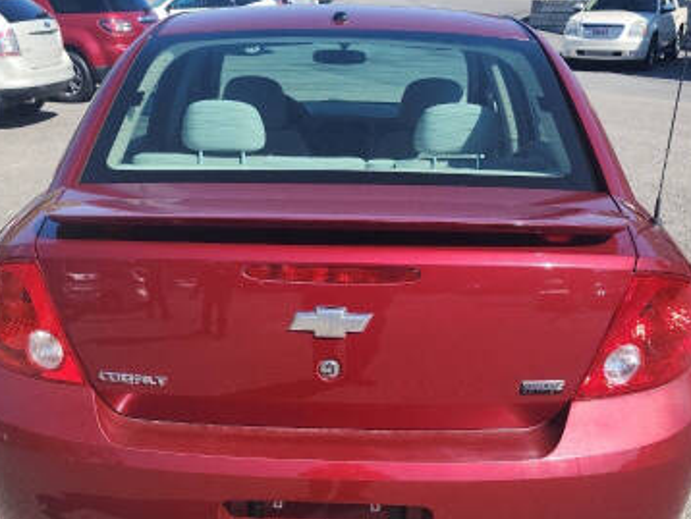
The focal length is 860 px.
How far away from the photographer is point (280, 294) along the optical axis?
185 centimetres

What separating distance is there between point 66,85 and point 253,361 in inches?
429

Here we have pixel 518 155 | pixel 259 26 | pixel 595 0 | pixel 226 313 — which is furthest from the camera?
pixel 595 0

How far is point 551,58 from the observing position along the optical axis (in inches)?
114

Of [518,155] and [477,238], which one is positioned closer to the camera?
[477,238]

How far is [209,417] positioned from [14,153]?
868 cm

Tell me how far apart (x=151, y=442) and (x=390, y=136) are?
1253 mm

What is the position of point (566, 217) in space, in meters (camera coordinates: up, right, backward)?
(0.09, 0.51, -2.02)

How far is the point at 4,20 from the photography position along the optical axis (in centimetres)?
1074

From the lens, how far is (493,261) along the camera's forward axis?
188cm

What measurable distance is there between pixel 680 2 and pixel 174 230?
2478 cm

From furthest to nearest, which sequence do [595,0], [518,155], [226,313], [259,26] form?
[595,0] > [259,26] > [518,155] > [226,313]

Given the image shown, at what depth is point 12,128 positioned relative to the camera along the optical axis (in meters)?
11.6

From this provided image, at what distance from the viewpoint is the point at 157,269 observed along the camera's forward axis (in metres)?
1.86

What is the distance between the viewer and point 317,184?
224cm

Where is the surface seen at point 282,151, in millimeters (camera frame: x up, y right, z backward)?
(318, -187, -2591)

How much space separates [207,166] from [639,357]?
4.07 feet

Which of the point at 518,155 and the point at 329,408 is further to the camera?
the point at 518,155

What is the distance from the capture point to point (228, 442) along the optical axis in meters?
1.91

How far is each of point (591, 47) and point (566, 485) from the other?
2000cm

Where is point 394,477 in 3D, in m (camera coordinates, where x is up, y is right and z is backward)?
(-0.47, 0.11, -1.85)

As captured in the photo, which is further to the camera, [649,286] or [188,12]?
[188,12]

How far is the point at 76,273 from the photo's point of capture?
190 centimetres
